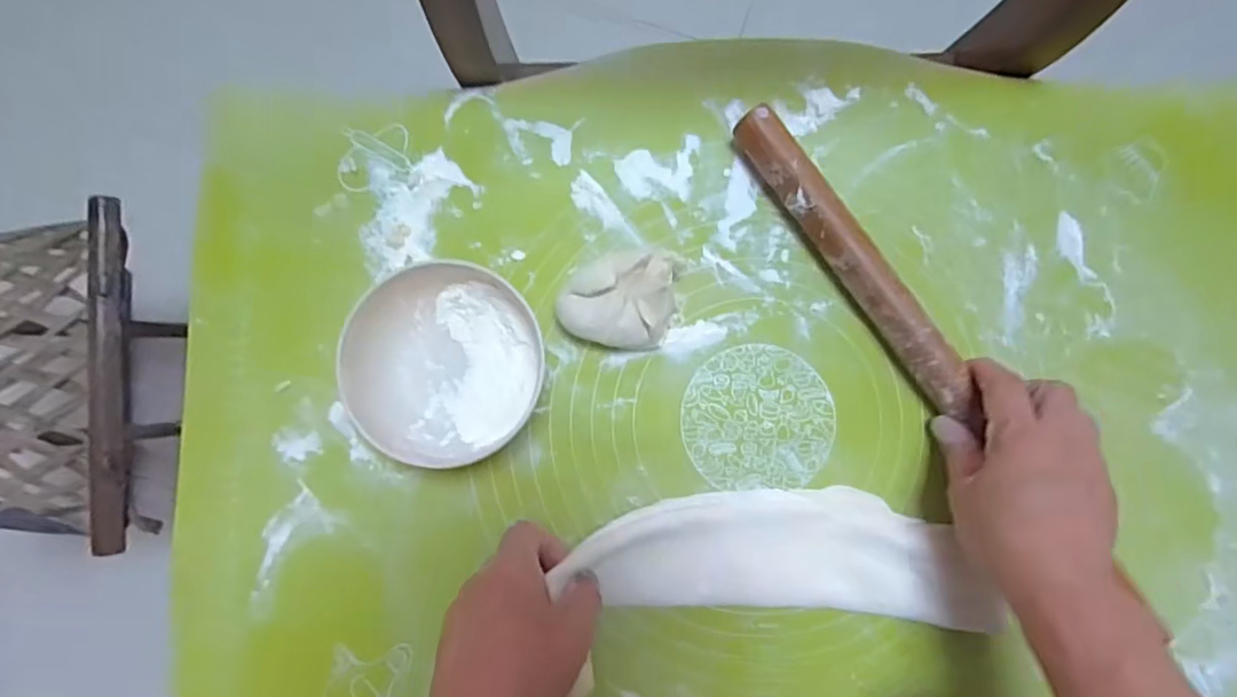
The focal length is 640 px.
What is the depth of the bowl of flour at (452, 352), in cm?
37.2
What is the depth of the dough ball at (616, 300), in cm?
38.4
